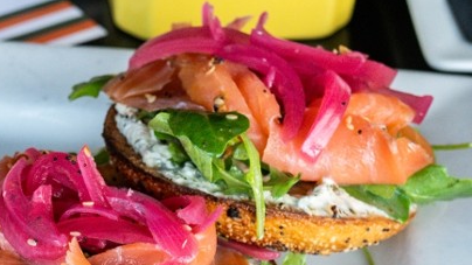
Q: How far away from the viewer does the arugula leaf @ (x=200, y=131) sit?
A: Looks like 51.8 centimetres.
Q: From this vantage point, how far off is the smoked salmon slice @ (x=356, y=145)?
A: Somewhere near 53.2 centimetres.
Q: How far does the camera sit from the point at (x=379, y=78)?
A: 56.2 centimetres.
